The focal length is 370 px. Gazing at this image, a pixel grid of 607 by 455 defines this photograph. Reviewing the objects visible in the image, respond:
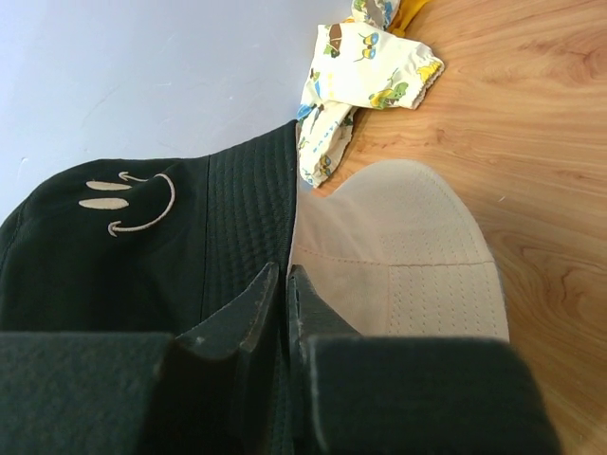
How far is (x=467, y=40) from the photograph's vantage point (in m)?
0.481

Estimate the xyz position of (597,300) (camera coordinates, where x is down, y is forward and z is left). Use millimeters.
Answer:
(49, 236, -192)

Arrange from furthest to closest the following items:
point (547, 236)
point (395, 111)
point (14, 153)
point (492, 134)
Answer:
point (14, 153), point (395, 111), point (492, 134), point (547, 236)

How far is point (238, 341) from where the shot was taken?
7.4 centimetres

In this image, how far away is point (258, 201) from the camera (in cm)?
17.3

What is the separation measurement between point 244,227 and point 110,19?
632 mm

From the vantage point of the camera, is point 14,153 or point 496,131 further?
point 14,153

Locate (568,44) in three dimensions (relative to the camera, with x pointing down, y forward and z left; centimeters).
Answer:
(-16.8, 33.9, -24.9)

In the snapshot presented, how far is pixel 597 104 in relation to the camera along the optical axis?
0.291 meters

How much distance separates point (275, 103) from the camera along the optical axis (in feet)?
2.376

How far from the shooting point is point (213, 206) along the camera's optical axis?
18.5cm

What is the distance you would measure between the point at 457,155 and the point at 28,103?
2.213ft

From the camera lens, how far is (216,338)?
75mm

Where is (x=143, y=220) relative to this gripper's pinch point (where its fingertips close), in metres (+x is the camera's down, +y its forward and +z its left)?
(-0.022, 0.038, 0.074)

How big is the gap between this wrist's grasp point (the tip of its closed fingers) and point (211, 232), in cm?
5.1

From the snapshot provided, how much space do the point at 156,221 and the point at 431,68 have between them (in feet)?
1.481

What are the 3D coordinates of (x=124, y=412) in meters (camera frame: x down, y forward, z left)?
(0.015, 0.029, 0.014)

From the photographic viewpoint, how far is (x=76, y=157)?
0.657 meters

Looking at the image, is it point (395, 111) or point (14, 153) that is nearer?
point (395, 111)

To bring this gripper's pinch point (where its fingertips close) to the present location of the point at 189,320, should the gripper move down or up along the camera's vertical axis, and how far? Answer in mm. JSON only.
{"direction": "down", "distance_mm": 24}

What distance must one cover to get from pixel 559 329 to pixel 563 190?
110 mm

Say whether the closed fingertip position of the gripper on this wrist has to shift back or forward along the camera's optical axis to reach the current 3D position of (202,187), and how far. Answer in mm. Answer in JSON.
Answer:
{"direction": "forward", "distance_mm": 45}

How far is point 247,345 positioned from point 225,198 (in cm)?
12.0

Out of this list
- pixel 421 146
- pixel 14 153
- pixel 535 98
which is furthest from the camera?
pixel 14 153

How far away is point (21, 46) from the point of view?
1.927 ft

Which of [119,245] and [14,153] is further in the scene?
[14,153]

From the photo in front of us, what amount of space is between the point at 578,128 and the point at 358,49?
38.3cm
